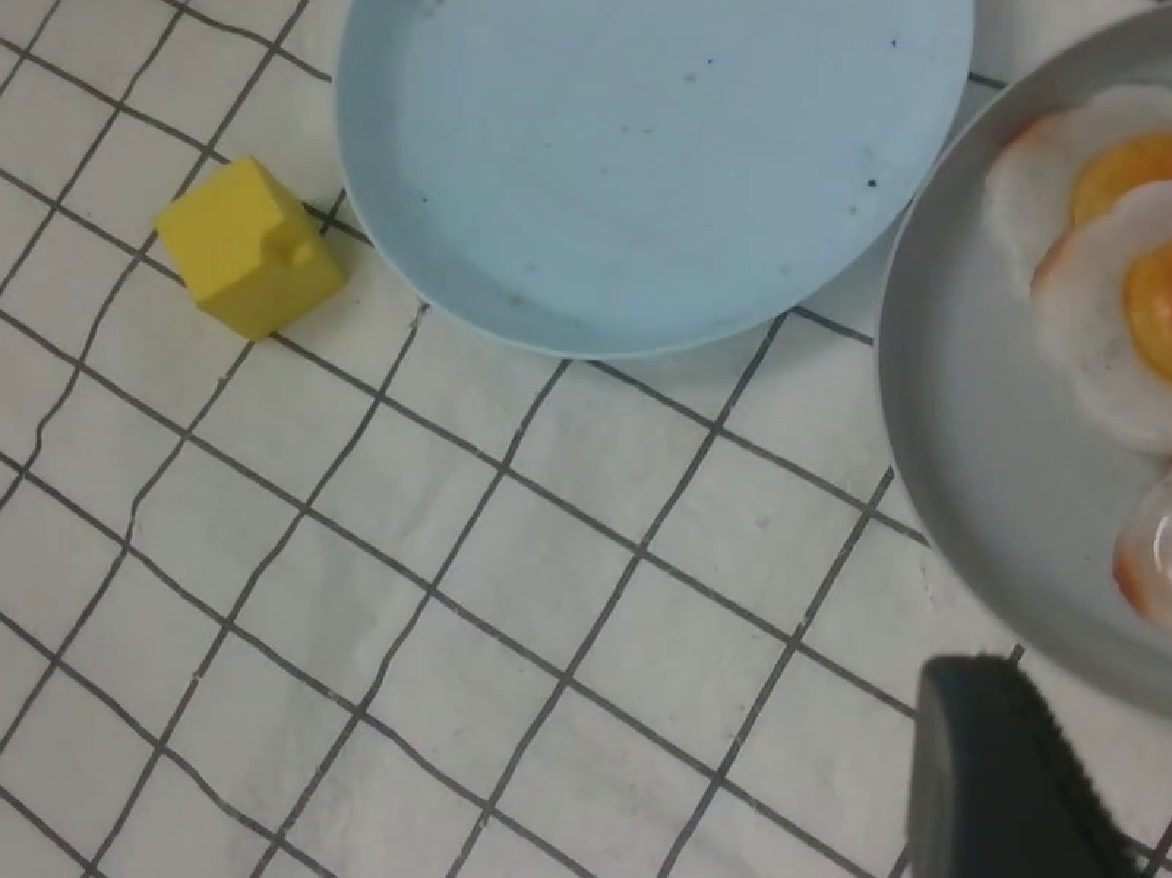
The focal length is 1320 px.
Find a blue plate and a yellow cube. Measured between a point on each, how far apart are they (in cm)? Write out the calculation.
Blue plate: pixel (650, 79), depth ≈ 39.6 cm
Yellow cube: pixel (252, 259), depth ≈ 38.1 cm
Difference in the image plane ≈ 12.8 cm
Depth difference = 39.6 - 38.1 = 1.5 cm
Total distance = √(difference in the image plane² + depth difference²) = √(12.8² + 1.5²) = 12.9 cm
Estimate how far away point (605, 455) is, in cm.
37.1
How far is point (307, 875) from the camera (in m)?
0.36
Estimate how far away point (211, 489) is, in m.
0.40
